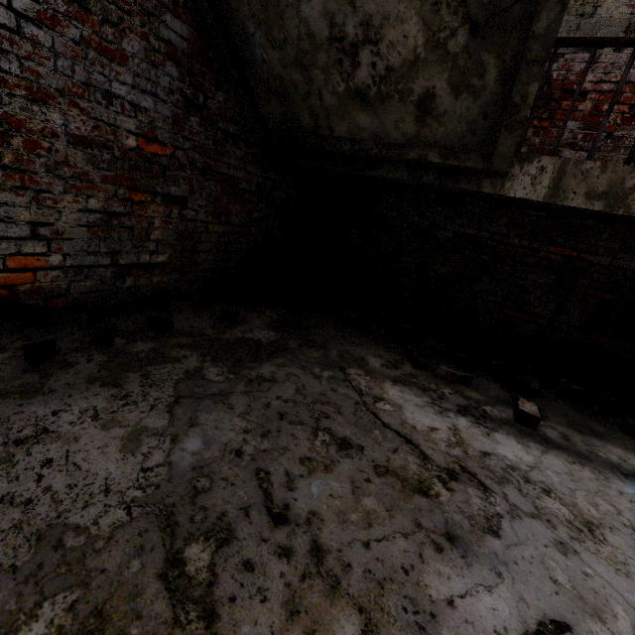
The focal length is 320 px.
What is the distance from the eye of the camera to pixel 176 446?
1.32 metres

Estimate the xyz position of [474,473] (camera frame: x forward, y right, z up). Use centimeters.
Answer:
(156, 77, -77)

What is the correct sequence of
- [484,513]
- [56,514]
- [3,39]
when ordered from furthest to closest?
[3,39] > [484,513] > [56,514]

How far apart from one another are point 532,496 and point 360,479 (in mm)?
848

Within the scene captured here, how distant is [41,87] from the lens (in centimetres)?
177

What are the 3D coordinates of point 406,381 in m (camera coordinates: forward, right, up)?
(2.36, 0.66, -0.48)

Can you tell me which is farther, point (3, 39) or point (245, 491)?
point (3, 39)

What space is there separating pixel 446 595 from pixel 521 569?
1.16 ft

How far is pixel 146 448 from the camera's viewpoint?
4.19ft

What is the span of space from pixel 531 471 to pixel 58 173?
10.6 ft

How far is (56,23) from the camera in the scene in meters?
1.74

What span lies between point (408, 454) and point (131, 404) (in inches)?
53.7

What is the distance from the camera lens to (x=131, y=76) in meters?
2.14

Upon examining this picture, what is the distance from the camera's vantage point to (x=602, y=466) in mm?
1856

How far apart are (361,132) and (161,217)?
1.87 metres

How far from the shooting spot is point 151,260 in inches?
107

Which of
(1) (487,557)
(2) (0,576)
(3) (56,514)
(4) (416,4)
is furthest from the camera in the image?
(4) (416,4)

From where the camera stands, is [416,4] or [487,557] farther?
[416,4]

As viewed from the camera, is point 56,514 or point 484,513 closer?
point 56,514

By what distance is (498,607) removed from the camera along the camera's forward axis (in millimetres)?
995

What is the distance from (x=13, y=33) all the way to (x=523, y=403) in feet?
12.0

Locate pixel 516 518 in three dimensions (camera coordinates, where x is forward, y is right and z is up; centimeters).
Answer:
(135, 85, -85)

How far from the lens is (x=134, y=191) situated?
7.88 ft
